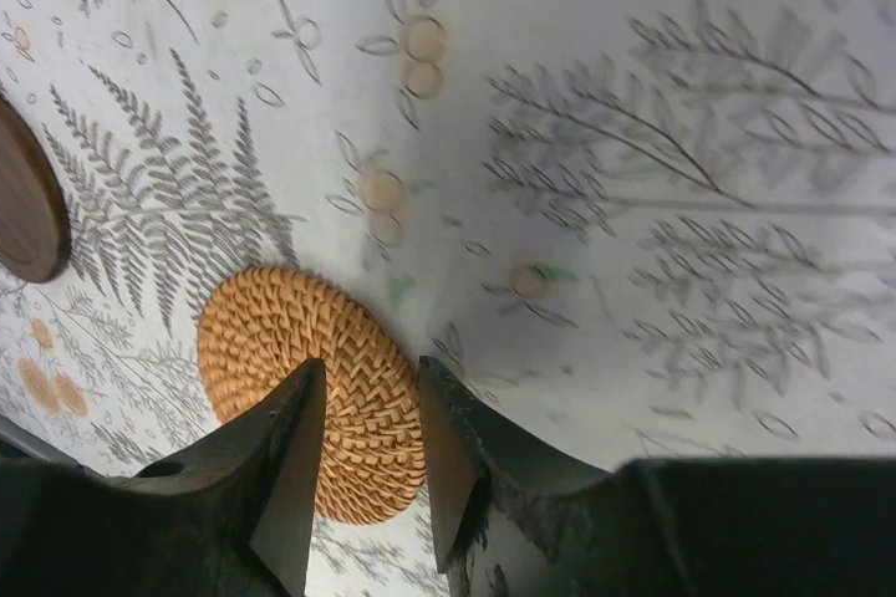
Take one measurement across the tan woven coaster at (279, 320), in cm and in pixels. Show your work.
Actual size ~ 9.4 cm
Opposite edges: (214, 291), (420, 484)
Apparent size = sqrt((420 - 214)**2 + (484 - 291)**2) = 282 px
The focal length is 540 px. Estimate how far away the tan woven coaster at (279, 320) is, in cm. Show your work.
Distance = focal length * actual size / apparent size = 540 * 9.4 / 282 = 18.0 cm
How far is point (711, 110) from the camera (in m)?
0.093
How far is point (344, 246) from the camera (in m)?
0.151
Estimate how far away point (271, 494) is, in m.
0.074
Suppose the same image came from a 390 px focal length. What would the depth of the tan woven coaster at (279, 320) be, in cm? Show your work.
Distance = focal length * actual size / apparent size = 390 * 9.4 / 282 = 13.0 cm
